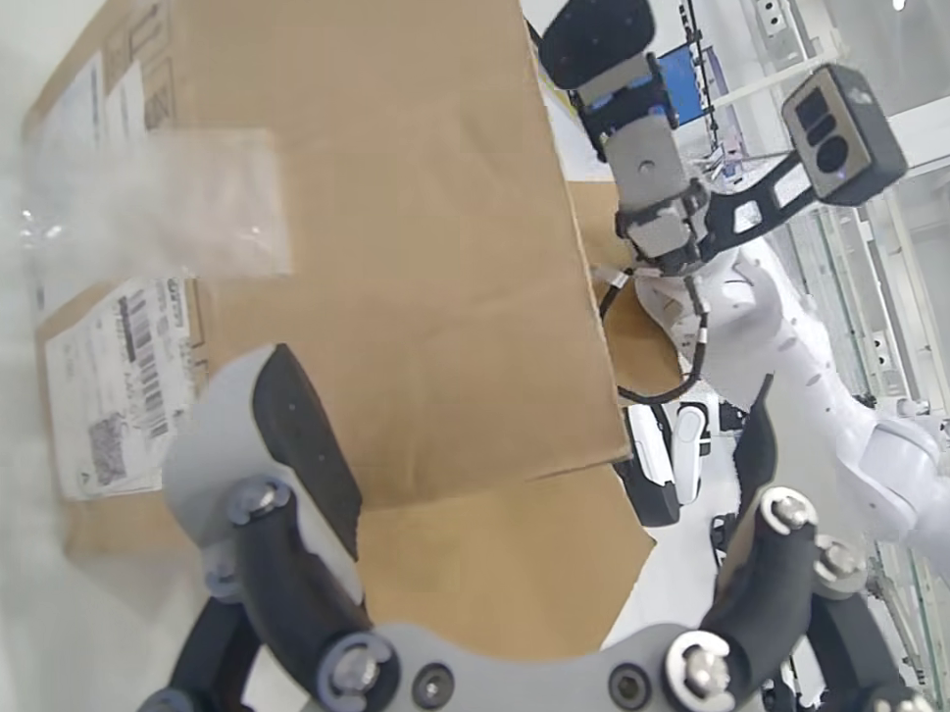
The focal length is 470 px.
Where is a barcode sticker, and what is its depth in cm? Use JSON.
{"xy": [119, 373], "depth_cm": 17.6}
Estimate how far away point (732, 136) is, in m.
5.233
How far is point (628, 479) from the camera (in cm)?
231.8
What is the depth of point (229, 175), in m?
0.149
